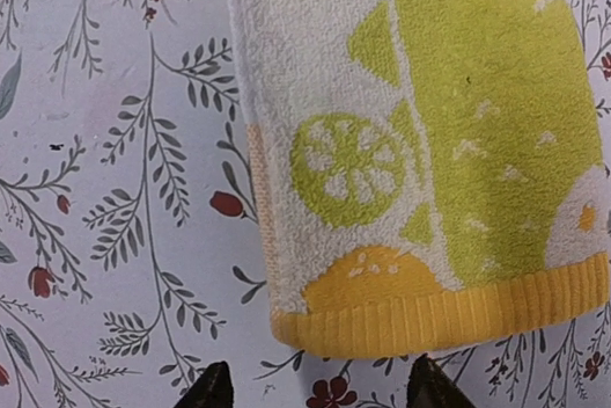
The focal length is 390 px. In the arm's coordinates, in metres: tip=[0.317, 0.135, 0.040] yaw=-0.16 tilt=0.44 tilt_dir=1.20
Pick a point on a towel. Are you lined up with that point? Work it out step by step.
Towel: at (425, 144)
Where the gripper would land: (313, 344)
Offset right in the picture ≈ 0.038 m
Offset up in the picture ≈ 0.061 m
Picture right, in the arm's axes = (cos(yaw), sin(yaw)) = (cos(-0.16), sin(-0.16)) = (0.987, -0.159)
Picture up, in the arm's axes = (-sin(yaw), cos(yaw)) = (0.159, 0.987)
Move = offset right · picture right + offset up · picture up = 0.038 · (0.987, -0.159) + 0.061 · (0.159, 0.987) = (0.047, 0.054) m
Target = tip + move = (0.317, 0.135) + (0.047, 0.054) = (0.364, 0.189) m
Length of the move = √(0.047² + 0.054²) = 0.072 m
Lined up (within 0.02 m)? 0.072 ≥ 0.02, so no
